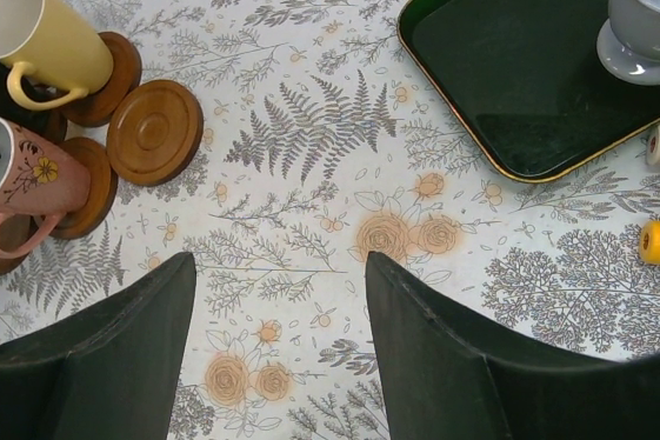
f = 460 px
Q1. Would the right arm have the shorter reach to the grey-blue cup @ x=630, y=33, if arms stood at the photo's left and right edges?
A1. yes

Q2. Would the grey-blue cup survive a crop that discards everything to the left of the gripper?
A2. yes

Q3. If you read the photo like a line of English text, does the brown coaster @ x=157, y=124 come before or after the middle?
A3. before

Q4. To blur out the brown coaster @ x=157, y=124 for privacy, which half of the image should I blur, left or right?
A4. left

